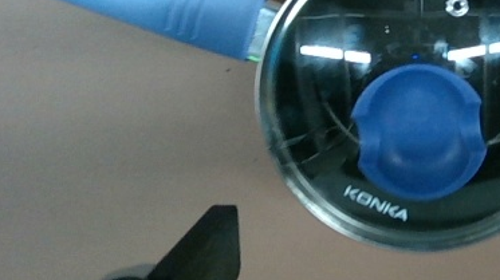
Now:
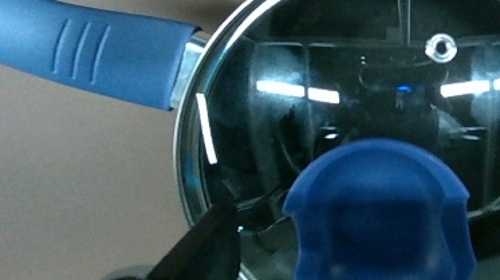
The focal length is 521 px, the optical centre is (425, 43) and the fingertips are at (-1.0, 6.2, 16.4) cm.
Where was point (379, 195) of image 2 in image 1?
[419, 103]
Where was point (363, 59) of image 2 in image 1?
[387, 28]
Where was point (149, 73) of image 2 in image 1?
[234, 30]
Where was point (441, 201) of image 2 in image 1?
[462, 107]
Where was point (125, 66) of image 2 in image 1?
[217, 25]
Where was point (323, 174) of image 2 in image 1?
[381, 89]
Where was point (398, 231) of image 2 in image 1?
[433, 128]
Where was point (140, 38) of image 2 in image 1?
[228, 3]
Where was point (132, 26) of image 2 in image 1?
out of view
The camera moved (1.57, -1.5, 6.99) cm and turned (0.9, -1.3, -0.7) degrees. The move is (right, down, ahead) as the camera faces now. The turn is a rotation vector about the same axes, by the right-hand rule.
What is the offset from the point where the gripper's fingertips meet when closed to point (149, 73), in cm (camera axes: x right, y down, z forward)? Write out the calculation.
Same point in image 1: (234, 30)
Lens distortion: small
Without the rotation = (234, 30) rotated by (-0.9, 1.3, 0.7) degrees = (247, 36)
Shift in x = 247 - 149 = 98 px
Pixels from centre = 247 - 425 = -178 px
Depth = (focal length * move right - pixels from centre * move ahead) / shift = (521 * 1.57 - (-178) * 6.99) / 98 = (817.97 - (-1244.22)) / 98 = 2062.19 / 98 = 21.0 cm
Right of the camera = (x - centre x) * depth / focal length = (149 - 425) * 21.0 / 521 = -11.1 cm
Down from the camera = (y - centre y) * depth / focal length = (73 - 43) * 21.0 / 521 = 1.2 cm
Offset = (right, down, depth) - fingertips = (-11.1, 1.2, 21.0) - (-1.0, 6.2, 16.4) = (-10.1, -5.0, 4.6) cm
Would closing now pinch that exact spot? no
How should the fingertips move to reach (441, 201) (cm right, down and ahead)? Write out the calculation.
Same point in image 1: (462, 107)
Lens distortion: small
Without the rotation = (462, 107) rotated by (-0.9, 1.3, 0.7) degrees = (473, 116)
Shift in y = 116 - 201 = -85 px
Pixels from centre = 116 - 43 = 73 px
Depth = (focal length * move down - pixels from centre * move ahead) / shift = (521 * (-1.5) - 73 * 6.99) / (-85) = (-781.5 - 510.27) / (-85) = -1291.77 / (-85) = 15.2 cm
Right of the camera = (x - centre x) * depth / focal length = (441 - 425) * 15.2 / 521 = 0.5 cm
Down from the camera = (y - centre y) * depth / focal length = (201 - 43) * 15.2 / 521 = 4.6 cm
Offset = (right, down, depth) - fingertips = (0.5, 4.6, 15.2) - (-1.0, 6.2, 16.4) = (1.5, -1.6, -1.2) cm
Would closing now pinch that exact spot? maybe
